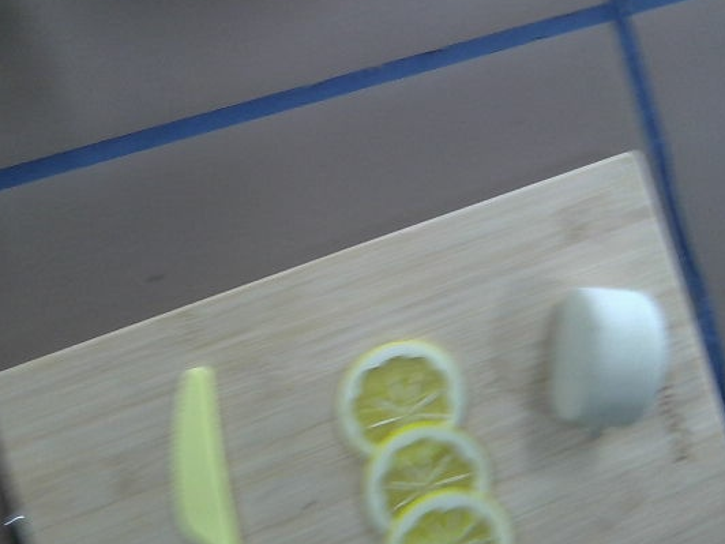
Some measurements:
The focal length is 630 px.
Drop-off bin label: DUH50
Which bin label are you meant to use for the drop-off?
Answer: The drop-off bin label is DUH50.
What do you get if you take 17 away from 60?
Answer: It's 43.
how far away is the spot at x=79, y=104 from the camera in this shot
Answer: Maybe 310 mm.
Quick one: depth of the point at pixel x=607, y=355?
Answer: About 276 mm.
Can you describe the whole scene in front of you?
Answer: I'm looking at a light wooden board resting on a grey tiled surface with blue lines between the tiles. On the board are three overlapping lemon slices, a pale yellow-green knife and a rounded white object. The picture is a little blurry.
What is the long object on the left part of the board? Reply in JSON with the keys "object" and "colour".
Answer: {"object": "knife", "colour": "pale yellow-green"}
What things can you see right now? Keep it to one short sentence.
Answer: I can see a wooden board, three lemon slices, a yellow-green knife and a rounded white object on a grey tiled surface.
